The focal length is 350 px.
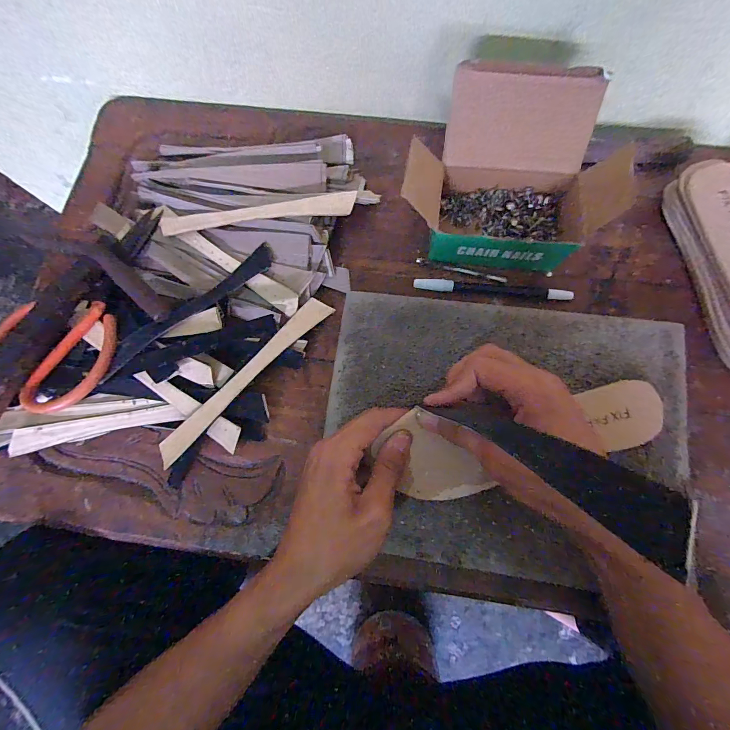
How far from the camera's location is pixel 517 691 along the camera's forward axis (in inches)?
14.04

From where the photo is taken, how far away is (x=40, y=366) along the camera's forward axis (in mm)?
285

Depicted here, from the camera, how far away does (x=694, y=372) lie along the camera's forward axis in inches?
12.31

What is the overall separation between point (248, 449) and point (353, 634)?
0.549 m

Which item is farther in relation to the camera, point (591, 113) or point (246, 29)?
point (246, 29)

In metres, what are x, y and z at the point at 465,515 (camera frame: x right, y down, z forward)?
(0.080, 0.120, 0.276)

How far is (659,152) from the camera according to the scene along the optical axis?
1.116 feet

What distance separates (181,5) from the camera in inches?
12.34

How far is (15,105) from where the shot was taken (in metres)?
0.457

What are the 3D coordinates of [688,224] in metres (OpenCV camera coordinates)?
(0.292, -0.127, 0.314)

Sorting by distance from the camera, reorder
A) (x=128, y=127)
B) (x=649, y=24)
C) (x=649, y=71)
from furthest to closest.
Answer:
(x=128, y=127) → (x=649, y=71) → (x=649, y=24)

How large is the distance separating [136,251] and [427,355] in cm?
29.1

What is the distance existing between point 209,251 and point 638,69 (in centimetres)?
42.0

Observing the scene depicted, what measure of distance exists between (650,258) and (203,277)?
0.432m

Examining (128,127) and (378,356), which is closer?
(378,356)

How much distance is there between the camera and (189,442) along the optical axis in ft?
0.927

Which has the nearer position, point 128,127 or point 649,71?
point 649,71

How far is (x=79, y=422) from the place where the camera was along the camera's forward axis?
0.293 meters

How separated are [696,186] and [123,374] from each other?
52.3 centimetres

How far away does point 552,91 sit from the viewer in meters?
0.272

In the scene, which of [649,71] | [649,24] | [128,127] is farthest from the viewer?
[128,127]

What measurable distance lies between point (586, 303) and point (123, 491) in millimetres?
456

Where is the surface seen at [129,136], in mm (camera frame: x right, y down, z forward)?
(-266, -258, 392)
